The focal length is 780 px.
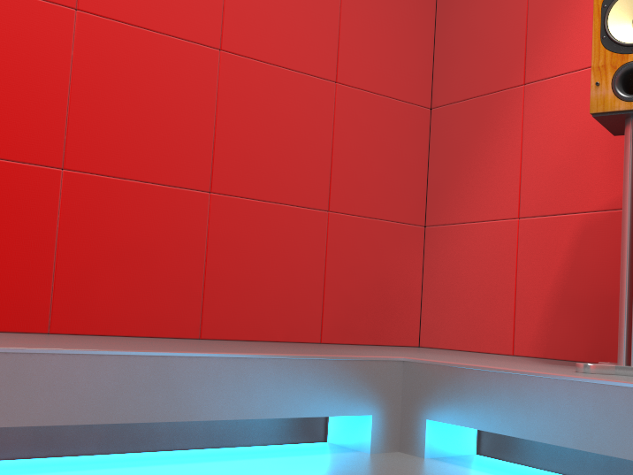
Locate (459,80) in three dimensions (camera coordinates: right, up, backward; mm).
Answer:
(580, 635, -3191)

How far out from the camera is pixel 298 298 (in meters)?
2.88

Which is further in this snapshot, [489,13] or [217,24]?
[489,13]

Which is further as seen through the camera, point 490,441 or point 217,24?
point 217,24

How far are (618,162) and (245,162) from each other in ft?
4.13

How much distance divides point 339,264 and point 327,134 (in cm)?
50

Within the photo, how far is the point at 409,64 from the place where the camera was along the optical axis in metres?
3.26

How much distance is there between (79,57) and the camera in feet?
8.07

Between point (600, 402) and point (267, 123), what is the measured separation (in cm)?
164

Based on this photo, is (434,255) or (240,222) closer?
(240,222)

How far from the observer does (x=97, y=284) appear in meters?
2.45

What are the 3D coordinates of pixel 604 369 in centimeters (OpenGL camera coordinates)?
(69, -32, -186)

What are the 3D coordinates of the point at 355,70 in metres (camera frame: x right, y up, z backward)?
(0.15, 0.65, -3.09)

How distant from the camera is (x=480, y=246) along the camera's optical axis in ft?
9.82

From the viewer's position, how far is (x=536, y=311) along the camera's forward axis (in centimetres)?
274

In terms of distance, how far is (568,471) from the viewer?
187cm

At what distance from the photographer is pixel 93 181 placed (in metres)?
2.46

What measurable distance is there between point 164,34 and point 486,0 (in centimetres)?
130

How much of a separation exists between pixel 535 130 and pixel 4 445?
6.68 feet

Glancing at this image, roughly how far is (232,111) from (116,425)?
50.5 inches

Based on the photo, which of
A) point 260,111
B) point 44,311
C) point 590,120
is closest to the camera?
point 44,311

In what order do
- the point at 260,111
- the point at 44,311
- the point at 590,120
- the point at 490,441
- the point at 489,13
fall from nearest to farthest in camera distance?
the point at 490,441 < the point at 44,311 < the point at 590,120 < the point at 260,111 < the point at 489,13

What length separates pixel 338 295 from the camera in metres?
2.99
